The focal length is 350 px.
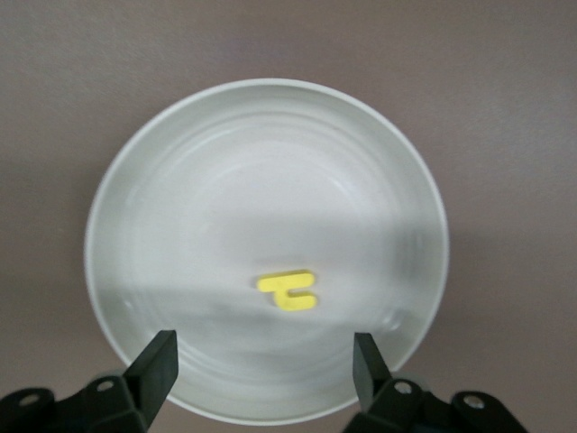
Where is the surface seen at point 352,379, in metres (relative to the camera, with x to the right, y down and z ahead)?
(0.039, 0.104, 0.223)

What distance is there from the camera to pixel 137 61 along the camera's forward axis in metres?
0.190

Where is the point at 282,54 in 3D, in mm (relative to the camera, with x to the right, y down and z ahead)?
(-5, -92, 196)

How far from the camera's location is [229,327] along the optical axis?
220 mm

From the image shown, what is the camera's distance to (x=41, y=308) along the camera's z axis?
211mm

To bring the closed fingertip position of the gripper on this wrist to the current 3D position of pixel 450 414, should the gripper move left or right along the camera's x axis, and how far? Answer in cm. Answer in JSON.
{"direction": "right", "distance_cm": 5.8}

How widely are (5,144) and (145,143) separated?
0.085m

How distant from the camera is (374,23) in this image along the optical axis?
0.198 meters

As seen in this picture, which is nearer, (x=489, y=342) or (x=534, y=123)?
(x=534, y=123)

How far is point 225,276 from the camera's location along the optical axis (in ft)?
0.702

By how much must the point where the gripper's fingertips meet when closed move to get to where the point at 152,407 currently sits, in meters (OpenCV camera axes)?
(-0.040, 0.010, -0.037)

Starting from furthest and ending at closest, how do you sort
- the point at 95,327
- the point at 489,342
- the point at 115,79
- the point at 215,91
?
the point at 489,342 → the point at 95,327 → the point at 115,79 → the point at 215,91

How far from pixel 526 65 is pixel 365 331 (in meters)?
0.192

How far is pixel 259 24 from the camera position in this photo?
192 mm

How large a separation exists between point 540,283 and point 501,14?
0.175 m

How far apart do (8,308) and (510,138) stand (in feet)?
1.069

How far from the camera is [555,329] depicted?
0.803 feet

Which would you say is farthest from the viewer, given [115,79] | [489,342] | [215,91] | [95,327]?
[489,342]

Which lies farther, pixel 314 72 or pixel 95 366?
pixel 95 366

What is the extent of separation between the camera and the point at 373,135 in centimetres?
19.3

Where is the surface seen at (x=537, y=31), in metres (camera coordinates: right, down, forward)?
(0.147, -0.111, 0.206)

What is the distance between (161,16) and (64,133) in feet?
0.277

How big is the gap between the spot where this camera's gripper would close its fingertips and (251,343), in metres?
0.065

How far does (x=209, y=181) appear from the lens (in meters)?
0.201

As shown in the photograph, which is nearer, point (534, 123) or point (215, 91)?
point (215, 91)

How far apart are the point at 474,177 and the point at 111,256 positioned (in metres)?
0.223

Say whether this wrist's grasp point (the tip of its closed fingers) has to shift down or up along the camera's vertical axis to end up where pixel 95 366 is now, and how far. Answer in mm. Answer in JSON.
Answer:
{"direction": "down", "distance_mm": 35}
